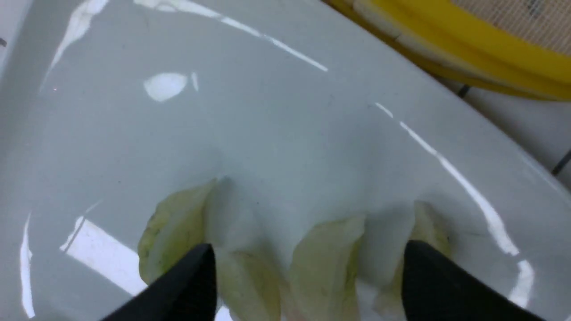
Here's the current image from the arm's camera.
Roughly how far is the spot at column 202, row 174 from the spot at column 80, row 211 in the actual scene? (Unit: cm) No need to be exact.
6 centimetres
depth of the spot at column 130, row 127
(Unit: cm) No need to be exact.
17 centimetres
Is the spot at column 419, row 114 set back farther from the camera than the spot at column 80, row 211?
no
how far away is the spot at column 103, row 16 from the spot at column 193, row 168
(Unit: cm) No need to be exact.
7 centimetres
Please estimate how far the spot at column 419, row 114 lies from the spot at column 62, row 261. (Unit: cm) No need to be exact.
18 centimetres
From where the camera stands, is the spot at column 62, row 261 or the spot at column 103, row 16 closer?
the spot at column 103, row 16
